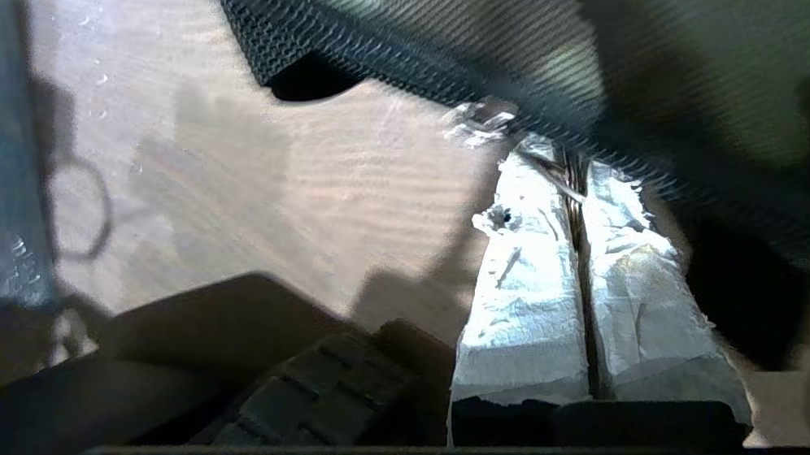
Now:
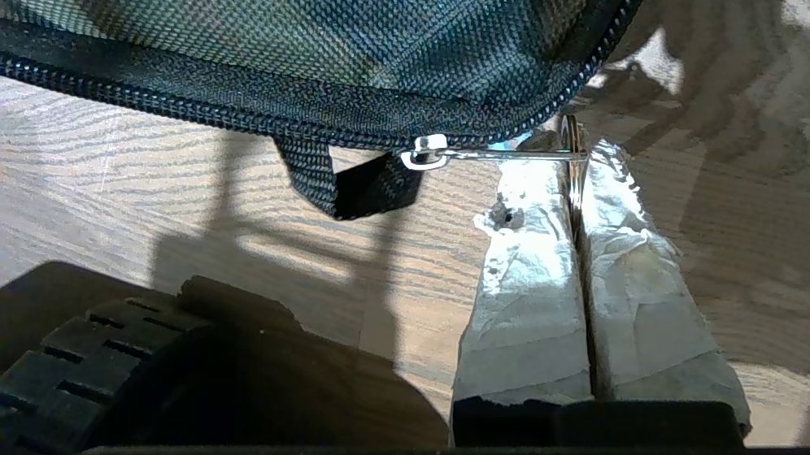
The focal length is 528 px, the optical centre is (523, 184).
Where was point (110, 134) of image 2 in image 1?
[361, 164]
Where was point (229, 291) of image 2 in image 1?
[431, 343]
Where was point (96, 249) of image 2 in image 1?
[307, 271]
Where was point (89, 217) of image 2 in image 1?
[312, 239]
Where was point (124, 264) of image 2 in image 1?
[330, 292]
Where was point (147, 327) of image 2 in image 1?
[370, 372]
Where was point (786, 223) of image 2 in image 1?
out of view
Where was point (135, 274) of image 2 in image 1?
[339, 303]
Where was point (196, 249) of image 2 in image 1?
[410, 294]
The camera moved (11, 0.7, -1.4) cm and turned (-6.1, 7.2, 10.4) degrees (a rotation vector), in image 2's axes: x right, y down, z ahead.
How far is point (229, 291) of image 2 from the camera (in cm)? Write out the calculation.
In image 1: (431, 343)
Lens distortion: small
With the camera's turn undone = (431, 343) rotated by (6.1, -7.2, -10.4) degrees = (390, 307)
Parallax in x = 390 - 229 = 161 px
Pixels from centre = 390 - 523 = -133 px
Depth = (focal length · move right - pixels from centre · move ahead) / parallax = (528 · 11 - (-133) · (-1.4)) / 161 = (5808 - 186.2) / 161 = 5621.8 / 161 = 34.9 cm
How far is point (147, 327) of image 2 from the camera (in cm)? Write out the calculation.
In image 1: (370, 372)
Lens distortion: small
With the camera's turn undone = (370, 372) rotated by (6.1, -7.2, -10.4) degrees = (334, 348)
Parallax in x = 334 - 147 = 187 px
Pixels from centre = 334 - 523 = -189 px
Depth = (focal length · move right - pixels from centre · move ahead) / parallax = (528 · 11 - (-189) · (-1.4)) / 187 = (5808 - 264.6) / 187 = 5543.4 / 187 = 29.6 cm
